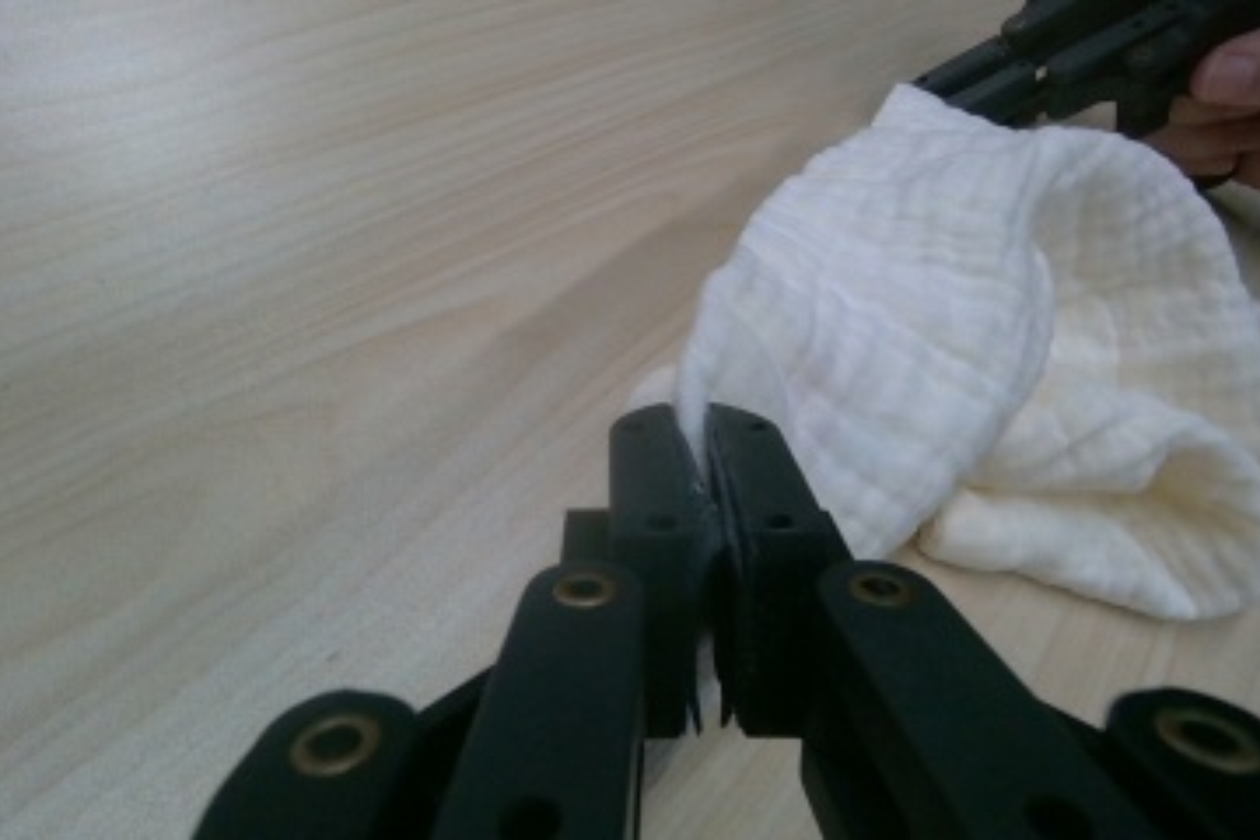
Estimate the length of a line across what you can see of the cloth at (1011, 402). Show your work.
Real size ≈ 10.2 cm
Edges: (922, 548), (1163, 158)
Apparent size = √((1163 − 922)² + (548 − 158)²) = 458 px
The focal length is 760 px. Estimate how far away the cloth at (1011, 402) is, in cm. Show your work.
Distance = focal length × real size / apparent size = 760 × 10.2 / 458 = 16.9 cm
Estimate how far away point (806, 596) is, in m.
0.076
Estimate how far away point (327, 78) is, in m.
0.214
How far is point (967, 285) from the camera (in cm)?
16.1
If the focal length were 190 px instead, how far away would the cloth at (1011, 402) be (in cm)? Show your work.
Distance = focal length × real size / apparent size = 190 × 10.2 / 458 = 4.2 cm
